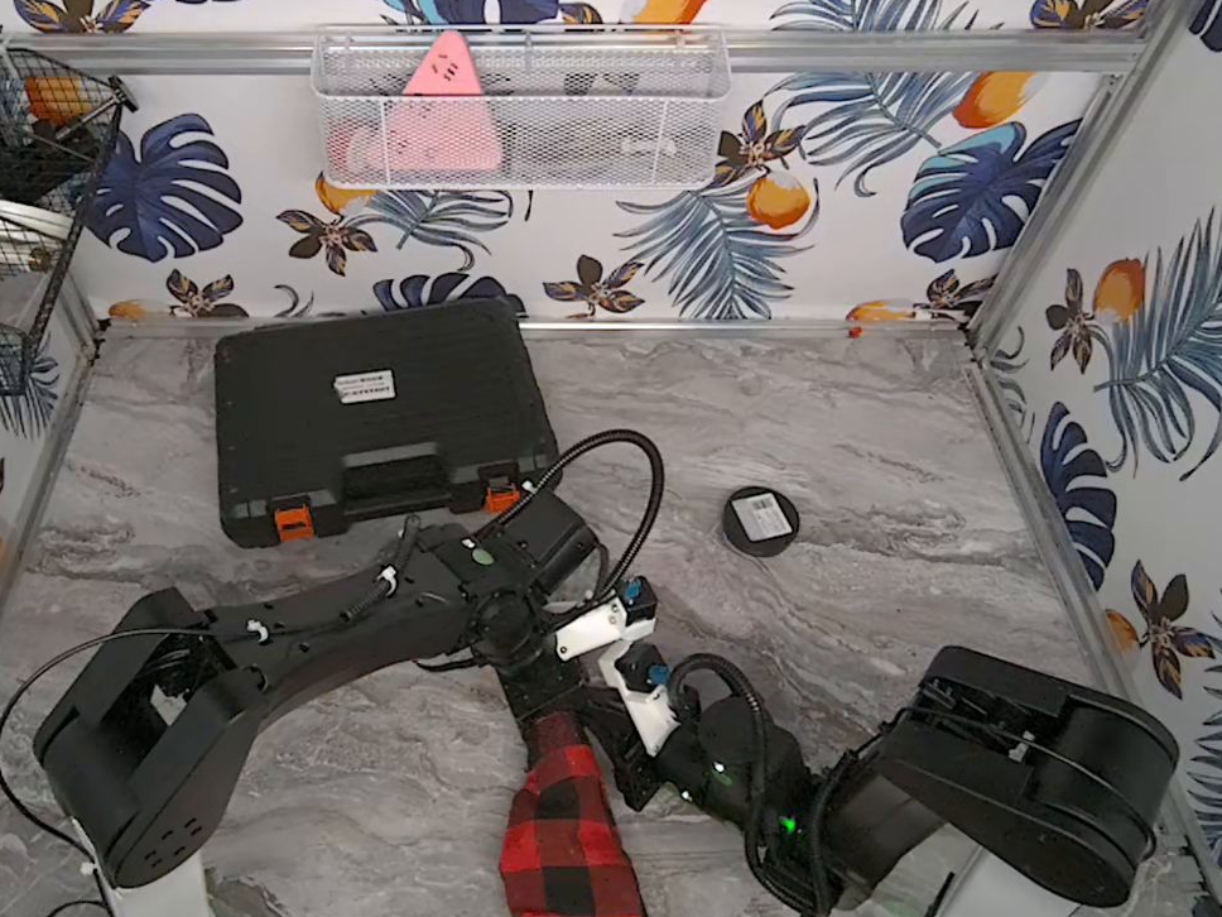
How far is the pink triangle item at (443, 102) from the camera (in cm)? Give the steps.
Edge pixels: (443, 33), (443, 172)
Real size ≈ 13.1 cm
Size in the image = 172 - 33 = 139 px
Focal length ≈ 940 px
Depth = focal length * real size / size in the image = 940 * 13.1 / 139 = 88.6 cm
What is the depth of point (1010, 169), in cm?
109.1
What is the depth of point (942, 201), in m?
1.126
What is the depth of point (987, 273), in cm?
121.8
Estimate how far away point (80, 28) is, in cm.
95.4
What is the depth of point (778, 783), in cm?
67.7
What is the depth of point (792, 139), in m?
1.058
